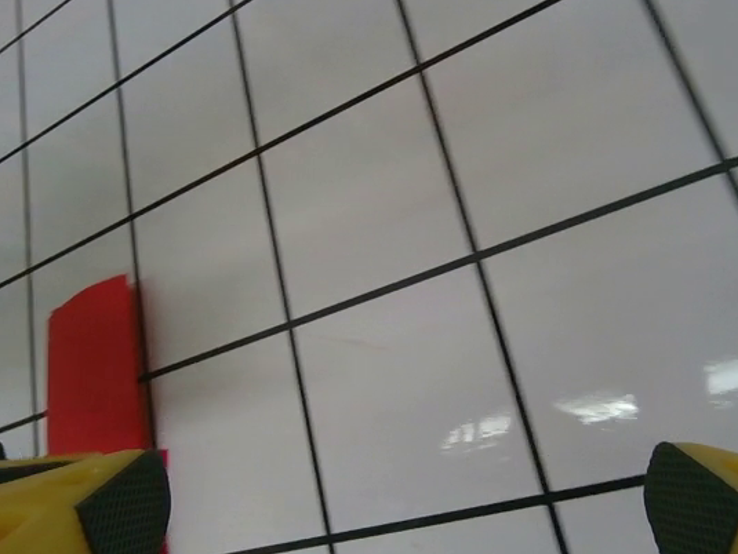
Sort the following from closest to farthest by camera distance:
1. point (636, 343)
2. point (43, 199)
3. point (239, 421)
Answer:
1. point (636, 343)
2. point (239, 421)
3. point (43, 199)

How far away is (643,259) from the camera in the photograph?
0.663 feet

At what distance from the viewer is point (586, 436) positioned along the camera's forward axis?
201 millimetres

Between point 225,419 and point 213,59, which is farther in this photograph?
point 213,59

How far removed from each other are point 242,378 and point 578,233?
176mm

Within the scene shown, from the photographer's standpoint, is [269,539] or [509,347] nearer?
[509,347]

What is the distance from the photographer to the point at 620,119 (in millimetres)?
215

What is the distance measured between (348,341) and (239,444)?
79mm

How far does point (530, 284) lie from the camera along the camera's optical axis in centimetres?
22.0

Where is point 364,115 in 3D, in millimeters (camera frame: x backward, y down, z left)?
(-273, -81, 2)

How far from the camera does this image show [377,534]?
0.233m

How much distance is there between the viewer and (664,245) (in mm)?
199

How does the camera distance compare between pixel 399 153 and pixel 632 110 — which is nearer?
pixel 632 110

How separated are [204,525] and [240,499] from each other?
26mm

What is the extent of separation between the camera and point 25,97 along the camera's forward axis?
1.379ft

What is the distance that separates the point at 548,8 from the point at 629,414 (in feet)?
0.577

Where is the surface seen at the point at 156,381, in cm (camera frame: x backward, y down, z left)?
(-30.7, 5.8, 11.8)

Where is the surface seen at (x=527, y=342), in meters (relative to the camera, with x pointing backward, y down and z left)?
(-0.217, 0.026, -0.064)

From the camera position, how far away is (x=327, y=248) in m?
0.270

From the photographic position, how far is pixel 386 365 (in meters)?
0.244

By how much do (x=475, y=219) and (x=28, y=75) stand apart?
0.382 meters

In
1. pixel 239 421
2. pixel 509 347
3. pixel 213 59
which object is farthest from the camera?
pixel 213 59

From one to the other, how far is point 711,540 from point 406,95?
0.755 ft
